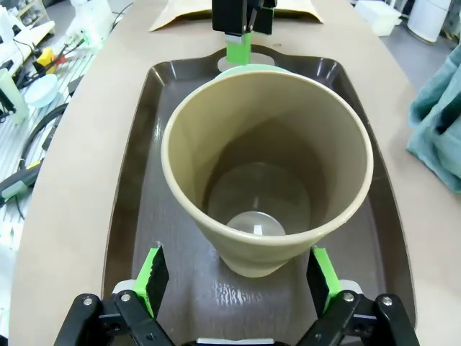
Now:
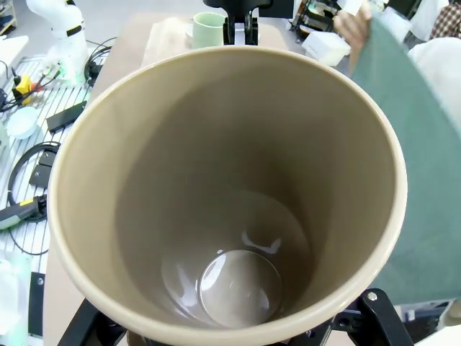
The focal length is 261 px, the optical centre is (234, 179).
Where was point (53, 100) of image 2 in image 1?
[78, 67]
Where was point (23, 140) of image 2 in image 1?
[43, 108]
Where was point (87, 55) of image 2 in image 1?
[112, 20]
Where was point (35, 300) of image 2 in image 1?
hidden
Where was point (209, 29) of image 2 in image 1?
out of view
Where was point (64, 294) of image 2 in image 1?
[36, 260]
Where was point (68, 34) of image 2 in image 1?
[89, 0]
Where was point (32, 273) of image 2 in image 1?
hidden
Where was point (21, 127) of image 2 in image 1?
[39, 94]
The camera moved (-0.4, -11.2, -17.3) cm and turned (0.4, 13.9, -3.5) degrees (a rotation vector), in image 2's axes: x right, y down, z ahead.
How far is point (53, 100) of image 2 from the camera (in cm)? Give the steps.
Match in image 1: (78, 67)
Lens distortion: too large to triangulate
Depth ≈ 70.3 cm
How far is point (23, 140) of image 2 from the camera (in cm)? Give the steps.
Match in image 1: (43, 108)
Lens distortion: too large to triangulate
Depth ≈ 60.9 cm
